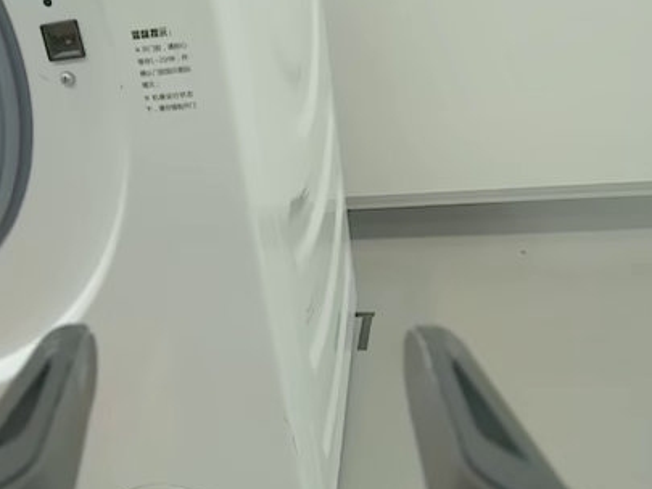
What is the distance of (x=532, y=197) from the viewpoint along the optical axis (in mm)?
1119

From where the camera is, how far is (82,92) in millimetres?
453

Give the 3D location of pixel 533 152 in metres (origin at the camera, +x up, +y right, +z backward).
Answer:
(0.119, 0.260, -1.086)

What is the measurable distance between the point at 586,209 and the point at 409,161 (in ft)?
0.978

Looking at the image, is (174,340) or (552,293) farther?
(552,293)

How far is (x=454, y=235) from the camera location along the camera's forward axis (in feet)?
3.930

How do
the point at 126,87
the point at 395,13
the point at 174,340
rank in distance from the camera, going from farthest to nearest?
the point at 395,13, the point at 174,340, the point at 126,87

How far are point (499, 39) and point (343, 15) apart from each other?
0.625 ft

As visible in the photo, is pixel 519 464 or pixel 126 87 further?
pixel 126 87

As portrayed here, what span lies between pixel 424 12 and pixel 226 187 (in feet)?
2.075

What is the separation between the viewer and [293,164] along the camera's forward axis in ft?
2.010

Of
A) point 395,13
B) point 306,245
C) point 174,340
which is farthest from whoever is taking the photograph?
point 395,13

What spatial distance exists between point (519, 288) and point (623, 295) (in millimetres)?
121

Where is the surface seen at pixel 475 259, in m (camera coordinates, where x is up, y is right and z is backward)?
(-0.020, 0.198, -1.128)

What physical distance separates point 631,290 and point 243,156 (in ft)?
2.344

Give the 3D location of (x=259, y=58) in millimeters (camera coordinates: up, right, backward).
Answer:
(116, -44, -505)

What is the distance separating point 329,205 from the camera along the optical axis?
82.1 cm

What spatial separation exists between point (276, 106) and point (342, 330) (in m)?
0.366

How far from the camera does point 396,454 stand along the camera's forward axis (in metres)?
0.792

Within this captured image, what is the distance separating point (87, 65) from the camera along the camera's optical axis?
1.466 ft

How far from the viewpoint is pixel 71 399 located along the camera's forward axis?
3.71 inches

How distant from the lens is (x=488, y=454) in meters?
0.091
